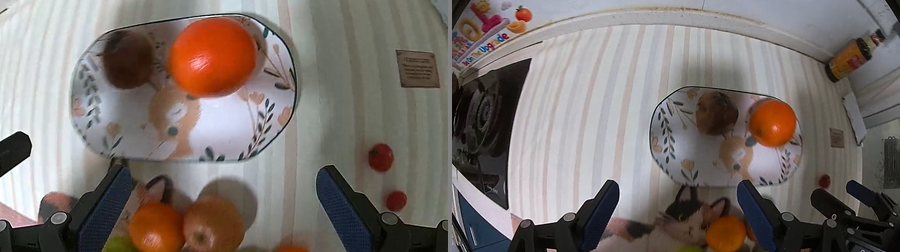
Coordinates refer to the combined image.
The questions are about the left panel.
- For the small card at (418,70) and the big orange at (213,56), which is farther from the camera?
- It would be the small card.
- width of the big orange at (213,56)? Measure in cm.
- Maybe 8.2 cm.
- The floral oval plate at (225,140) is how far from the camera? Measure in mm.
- Close to 251 mm.
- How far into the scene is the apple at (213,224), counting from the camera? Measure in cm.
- Estimated at 19.9 cm.
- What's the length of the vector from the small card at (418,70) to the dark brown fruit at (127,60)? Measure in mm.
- roughly 349 mm
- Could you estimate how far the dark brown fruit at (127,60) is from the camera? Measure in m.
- The depth is 0.228 m.
